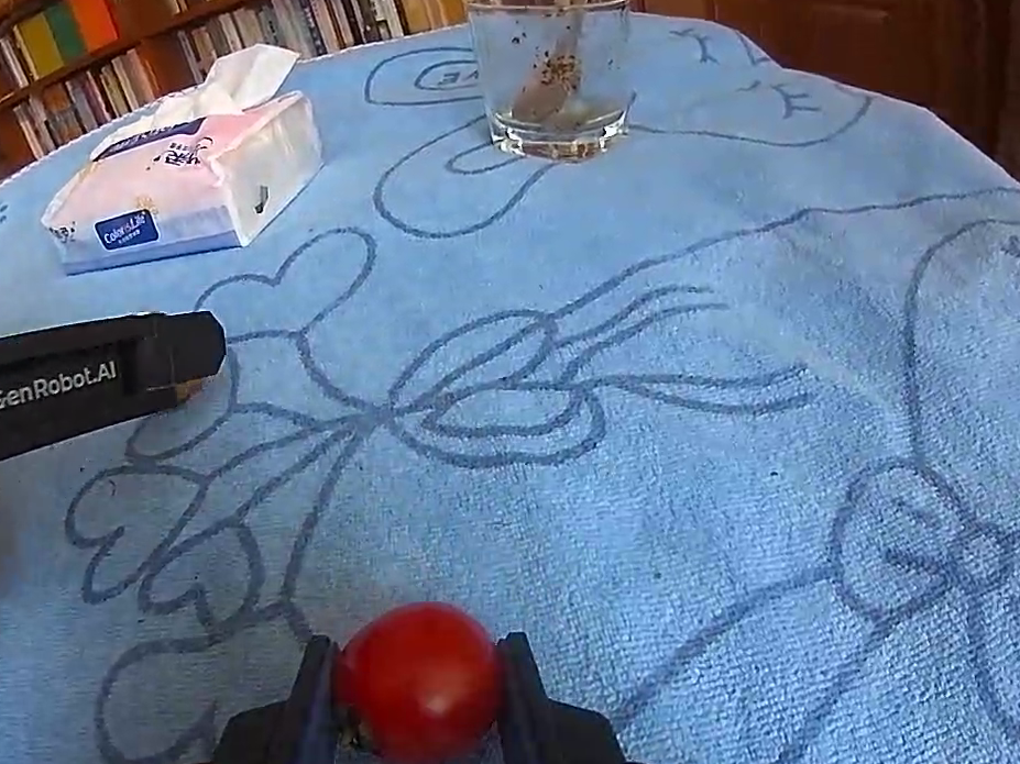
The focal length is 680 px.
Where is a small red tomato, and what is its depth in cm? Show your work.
Position in the image: (421, 684)
Edge pixels: (345, 712), (498, 657)
Apparent size = sqrt((498 - 345)^2 + (712 - 657)^2) = 163 px
True size ≈ 2.7 cm
Depth = focal length * true size / apparent size = 680 * 2.7 / 163 = 11.3 cm
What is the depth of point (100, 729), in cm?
14.1
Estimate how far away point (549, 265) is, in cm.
21.6
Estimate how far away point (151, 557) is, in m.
0.17
